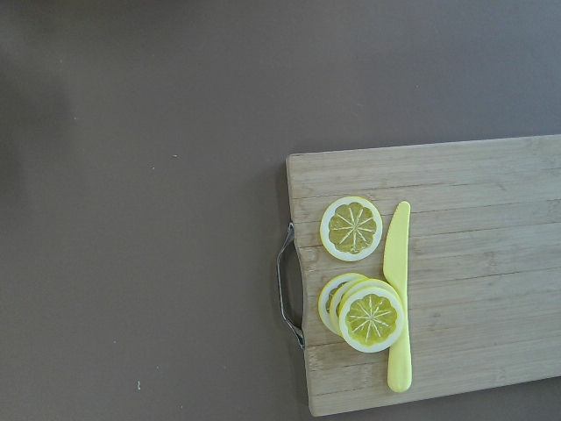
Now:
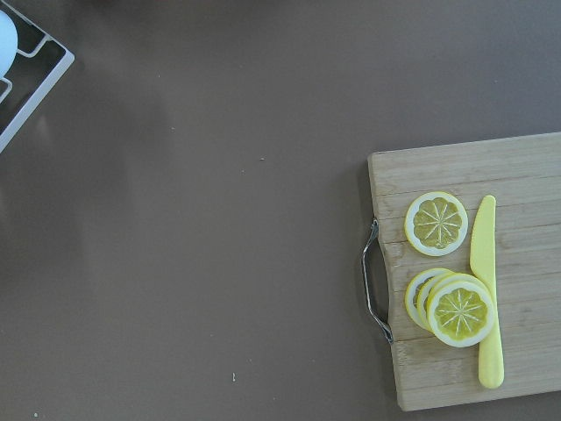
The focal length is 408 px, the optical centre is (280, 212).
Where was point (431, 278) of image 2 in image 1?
[344, 283]
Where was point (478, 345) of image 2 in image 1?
[387, 350]
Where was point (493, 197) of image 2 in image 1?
[408, 203]
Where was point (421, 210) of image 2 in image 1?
[336, 215]
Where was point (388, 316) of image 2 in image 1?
[302, 321]
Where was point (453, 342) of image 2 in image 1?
[363, 347]
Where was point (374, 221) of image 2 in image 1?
[290, 224]
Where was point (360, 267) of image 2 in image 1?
[276, 270]
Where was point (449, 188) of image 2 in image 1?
[365, 193]
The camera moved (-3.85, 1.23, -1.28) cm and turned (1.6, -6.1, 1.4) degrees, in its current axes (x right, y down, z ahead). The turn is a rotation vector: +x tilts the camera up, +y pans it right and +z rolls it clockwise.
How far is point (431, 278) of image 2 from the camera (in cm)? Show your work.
In image 1: (344, 283)
Lens distortion: small
With the camera's turn undone = (344, 283) rotated by (-1.6, 6.1, -1.4) degrees = (392, 294)
Disparity in x = 392 - 431 = -39 px
Pixels from centre = 392 - 280 = 112 px
Depth = (focal length * move right - pixels from centre * move ahead) / disparity = (408 * (-3.85) - 112 * (-1.28)) / (-39) = (-1570.8 - (-143.36)) / (-39) = -1427.44 / (-39) = 36.6 cm
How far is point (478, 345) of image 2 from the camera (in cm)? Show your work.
In image 1: (387, 350)
Lens distortion: small
With the camera's turn undone = (387, 350) rotated by (-1.6, 6.1, -1.4) degrees = (440, 365)
Disparity in x = 440 - 478 = -38 px
Pixels from centre = 440 - 280 = 160 px
Depth = (focal length * move right - pixels from centre * move ahead) / disparity = (408 * (-3.85) - 160 * (-1.28)) / (-38) = (-1570.8 - (-204.8)) / (-38) = -1366 / (-38) = 35.9 cm
